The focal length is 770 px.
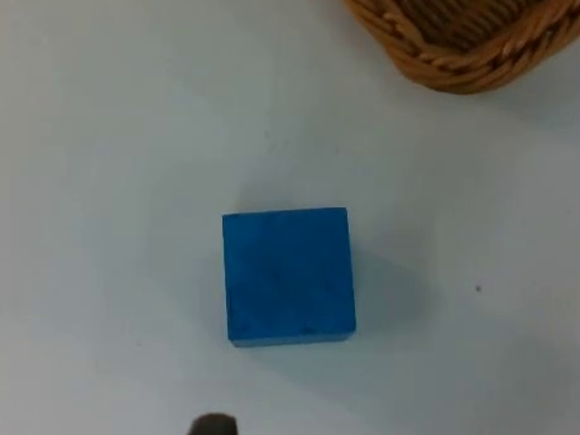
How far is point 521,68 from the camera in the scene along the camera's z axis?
0.305m

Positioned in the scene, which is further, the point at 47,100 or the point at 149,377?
the point at 47,100

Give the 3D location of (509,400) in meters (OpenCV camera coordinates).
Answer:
(0.096, 0.080, 0.336)

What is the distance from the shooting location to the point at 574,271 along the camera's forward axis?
0.349 meters

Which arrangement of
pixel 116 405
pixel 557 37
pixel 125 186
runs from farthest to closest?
1. pixel 125 186
2. pixel 116 405
3. pixel 557 37

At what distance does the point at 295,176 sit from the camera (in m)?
0.360

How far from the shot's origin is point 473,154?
0.362 m

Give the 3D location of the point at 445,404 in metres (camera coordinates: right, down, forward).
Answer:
(0.068, 0.082, 0.336)

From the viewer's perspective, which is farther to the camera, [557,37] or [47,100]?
[47,100]

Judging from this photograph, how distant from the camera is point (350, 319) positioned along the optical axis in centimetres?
29.6

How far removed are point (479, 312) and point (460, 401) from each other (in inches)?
1.58

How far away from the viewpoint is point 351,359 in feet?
1.117

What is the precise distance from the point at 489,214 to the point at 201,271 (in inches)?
5.28

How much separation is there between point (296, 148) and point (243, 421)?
0.128 m

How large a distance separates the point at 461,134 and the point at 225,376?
15.6cm

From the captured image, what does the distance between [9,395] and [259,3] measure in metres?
0.217

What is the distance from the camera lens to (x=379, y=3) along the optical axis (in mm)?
312

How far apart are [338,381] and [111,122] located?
16.1 centimetres

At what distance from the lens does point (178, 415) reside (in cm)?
33.5

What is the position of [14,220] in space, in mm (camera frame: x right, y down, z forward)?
(-127, 2, 356)

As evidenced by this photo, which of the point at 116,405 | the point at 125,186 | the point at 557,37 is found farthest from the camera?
the point at 125,186

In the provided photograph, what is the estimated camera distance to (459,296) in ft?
1.137
